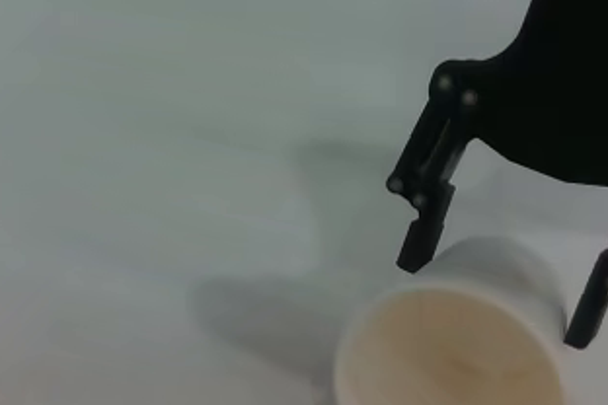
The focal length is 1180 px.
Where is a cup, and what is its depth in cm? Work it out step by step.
Position in the image: (447, 378)
Opposite edges: (336, 371), (560, 371)
Span in the image = 560 - 336 = 224 px
Physical span ≈ 7.5 cm
Distance from the camera = focal length × physical span / span in the image = 1180 × 7.5 / 224 = 39.5 cm
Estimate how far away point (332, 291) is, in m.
0.486
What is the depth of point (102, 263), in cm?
48.4
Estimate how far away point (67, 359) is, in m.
0.425
